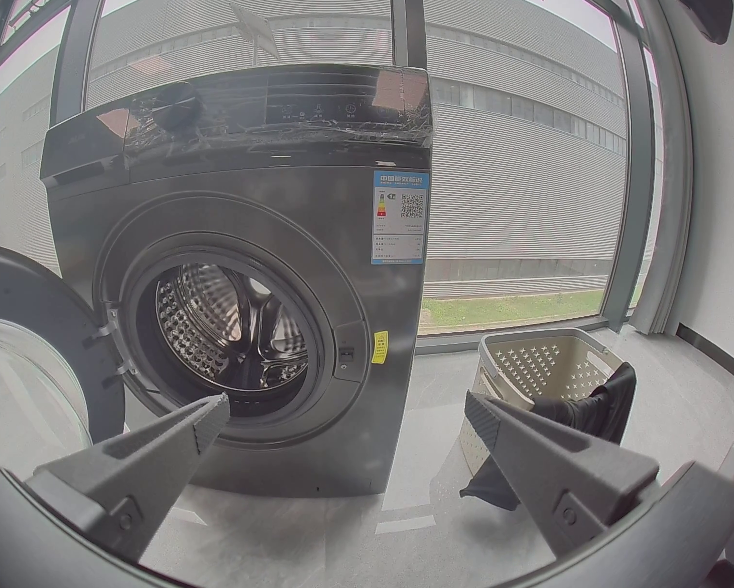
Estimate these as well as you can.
**Question:** Now find how far the surface at (502,202) is from the surface at (318,312).
**Answer:** 1002 mm

**Question:** Could you estimate how far the surface at (502,202) is from the camera?
**Answer:** 968 mm

**Question:** Judging by depth only, is the surface at (176,158) nearer to the viewer than the surface at (455,254)? Yes or no?
**Answer:** yes

